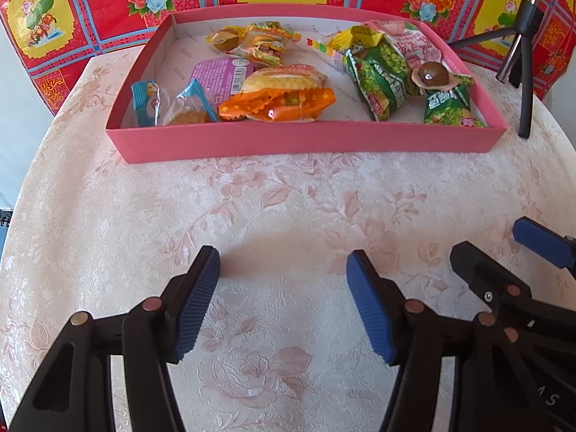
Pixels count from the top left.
farther from viewpoint the pink box vs the orange packet: pink box
the orange packet real-world length (m): 0.051
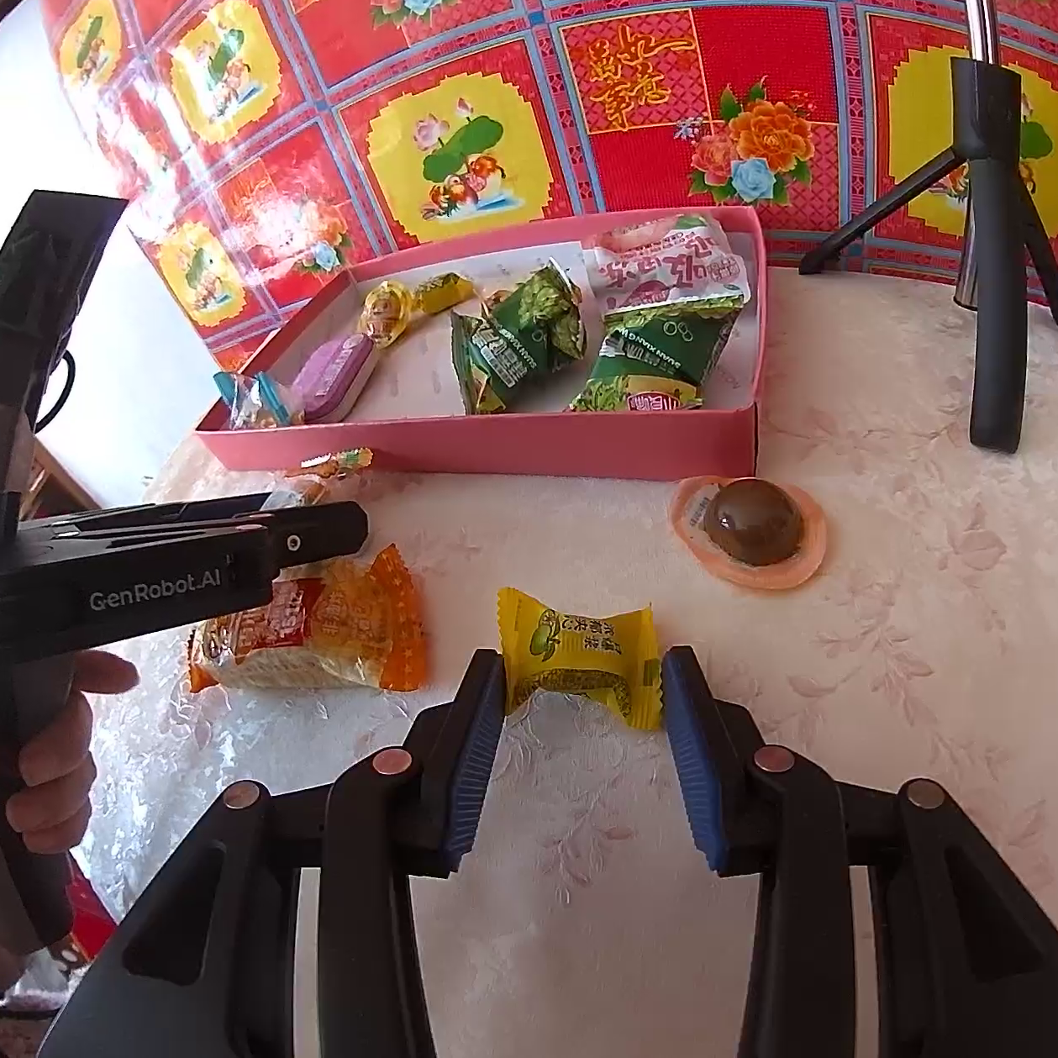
farther from viewpoint the yellow candy at (x=607, y=661) vs the round brown jelly: round brown jelly
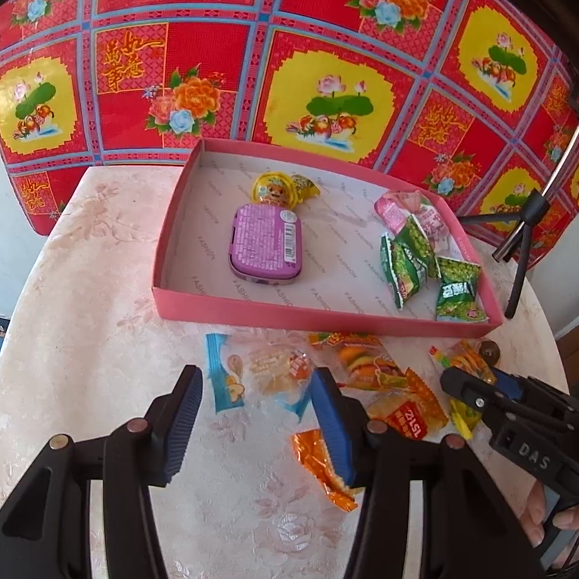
farther from viewpoint the pink tray vs the orange-yellow packet at (x=369, y=367): pink tray
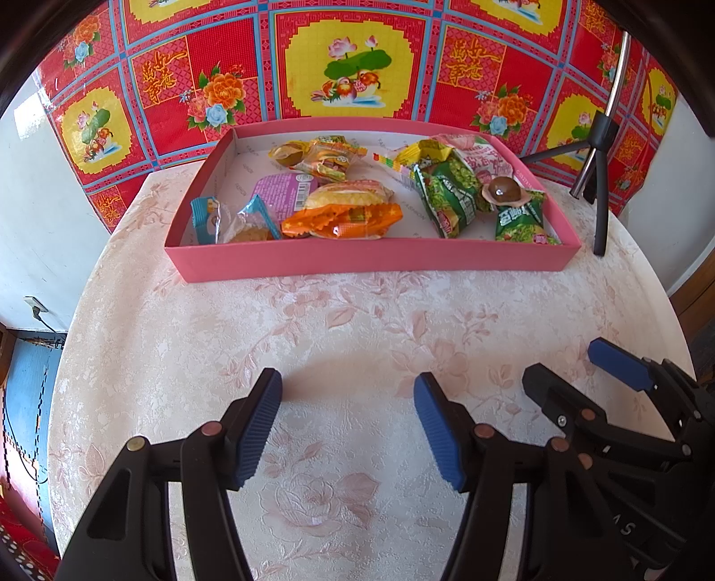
farther from viewpoint the orange packet vs the brown sweet at (x=502, y=188): brown sweet
